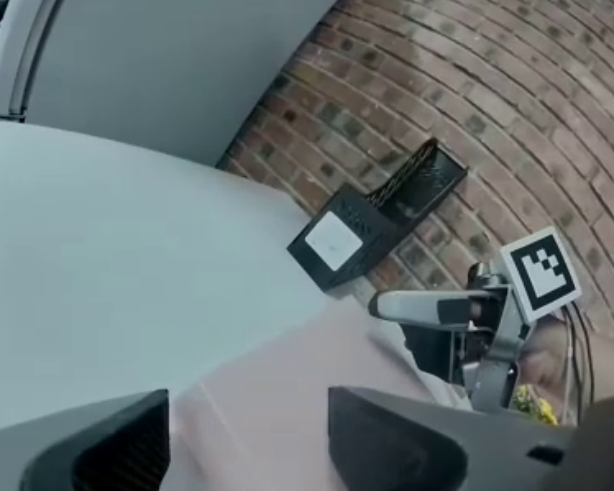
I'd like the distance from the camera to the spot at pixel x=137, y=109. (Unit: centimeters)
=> It's roughly 38.3 cm from the lens.
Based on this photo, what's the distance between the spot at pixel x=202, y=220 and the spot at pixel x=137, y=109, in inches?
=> Straight line: 13.4 in.
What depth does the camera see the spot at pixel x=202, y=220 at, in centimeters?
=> The spot at pixel x=202, y=220 sits about 26.4 cm away.
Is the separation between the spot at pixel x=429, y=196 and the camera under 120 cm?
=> yes
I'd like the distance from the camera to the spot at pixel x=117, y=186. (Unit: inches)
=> Roughly 7.8 in.
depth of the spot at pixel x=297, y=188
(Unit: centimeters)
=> It's roughly 64.6 cm from the lens.
